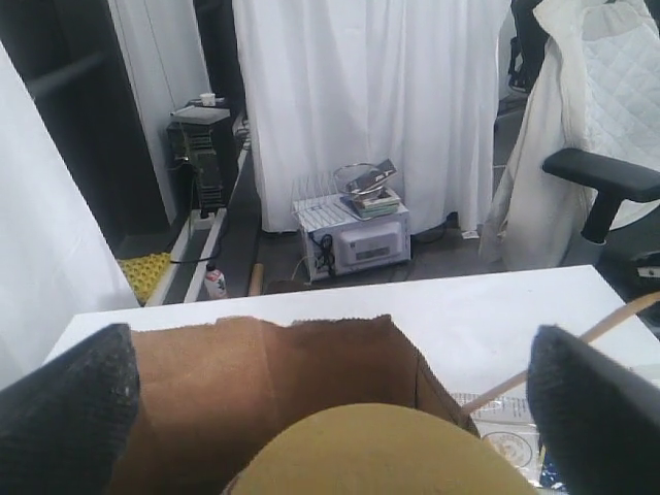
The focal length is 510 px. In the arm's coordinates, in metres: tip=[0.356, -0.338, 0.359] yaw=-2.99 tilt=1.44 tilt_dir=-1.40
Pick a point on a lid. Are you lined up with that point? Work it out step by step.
Lid: pixel (382, 454)
Spot straight below the gripper: (357, 469)
Offset right in the picture: about 0.007 m
Offset up in the picture: about 0.004 m
Picture right, in the arm's axes = (cos(yaw), sin(yaw)) = (cos(-2.99), sin(-2.99)) = (-0.989, -0.151)
Picture up, in the arm's axes = (-sin(yaw), cos(yaw)) = (0.151, -0.989)
Move = offset right * picture right + offset up * picture up = 0.007 * (-0.989, -0.151) + 0.004 * (0.151, -0.989) = (-0.006, -0.005) m
Goal = tip + move = (0.356, -0.338) + (-0.006, -0.005) = (0.350, -0.343) m
Distance to move = sqrt((-0.006)^2 + (-0.005)^2) = 0.008 m
Lined up (within 0.02 m)? 0.008 < 0.02, so yes
